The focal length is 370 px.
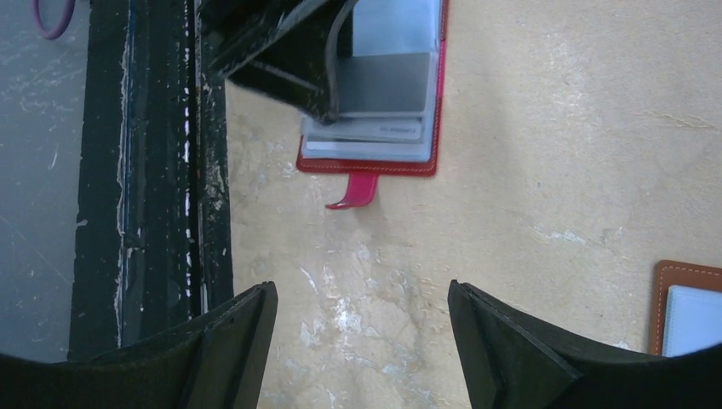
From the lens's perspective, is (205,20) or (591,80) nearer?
(205,20)

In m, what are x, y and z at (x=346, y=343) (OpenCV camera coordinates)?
(-0.014, 0.091, 0.249)

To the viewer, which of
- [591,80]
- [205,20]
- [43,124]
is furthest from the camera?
[43,124]

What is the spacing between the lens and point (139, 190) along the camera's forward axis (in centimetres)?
31.1

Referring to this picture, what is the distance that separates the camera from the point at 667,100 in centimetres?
22.6

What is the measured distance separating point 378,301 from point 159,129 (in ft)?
0.79

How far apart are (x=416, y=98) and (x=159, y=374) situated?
0.23 m

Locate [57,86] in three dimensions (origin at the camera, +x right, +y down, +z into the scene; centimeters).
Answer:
(-30.2, -11.9, 35.5)

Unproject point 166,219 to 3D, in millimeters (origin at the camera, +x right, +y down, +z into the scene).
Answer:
(-164, 9, 300)

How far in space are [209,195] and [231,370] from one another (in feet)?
0.75

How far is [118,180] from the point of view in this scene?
1.035ft

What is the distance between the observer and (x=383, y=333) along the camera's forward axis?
0.24 m

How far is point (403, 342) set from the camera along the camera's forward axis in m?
0.24

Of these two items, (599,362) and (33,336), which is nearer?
(599,362)

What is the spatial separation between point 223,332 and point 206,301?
21.5 cm

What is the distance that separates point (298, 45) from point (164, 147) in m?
0.19

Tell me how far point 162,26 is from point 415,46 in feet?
0.80

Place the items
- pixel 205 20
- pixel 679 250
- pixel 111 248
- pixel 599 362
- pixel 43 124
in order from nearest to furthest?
pixel 599 362 → pixel 205 20 → pixel 679 250 → pixel 111 248 → pixel 43 124

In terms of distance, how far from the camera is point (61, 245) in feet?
1.04

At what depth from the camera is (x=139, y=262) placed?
0.30 meters

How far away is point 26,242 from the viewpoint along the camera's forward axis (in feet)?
1.08

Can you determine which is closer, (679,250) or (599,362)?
(599,362)

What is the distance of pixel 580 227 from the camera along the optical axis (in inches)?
8.87
